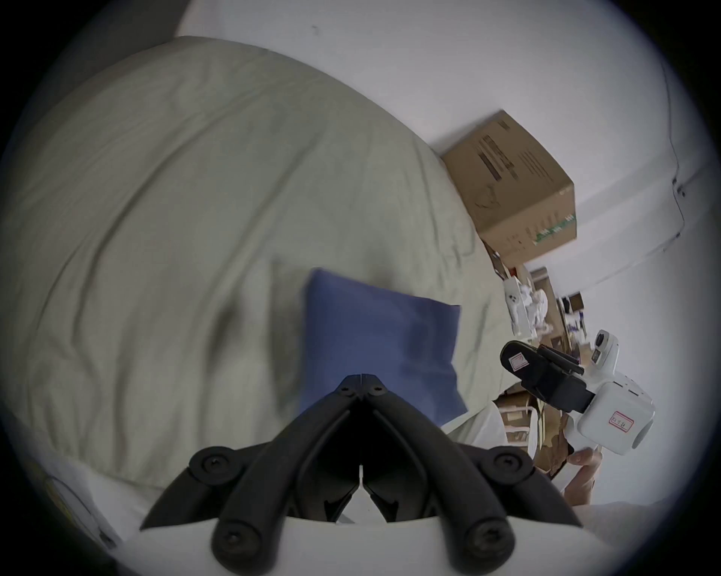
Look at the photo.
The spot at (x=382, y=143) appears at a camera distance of 51.4 centimetres.
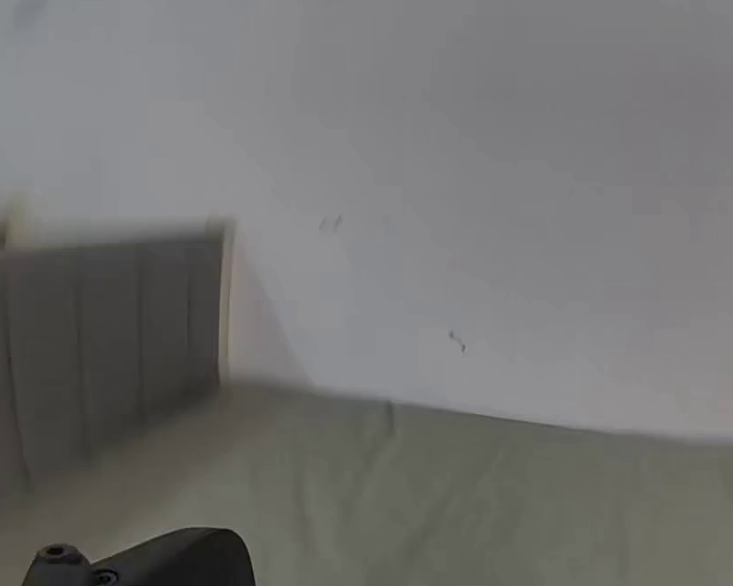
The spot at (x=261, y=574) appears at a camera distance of 56.8 centimetres.
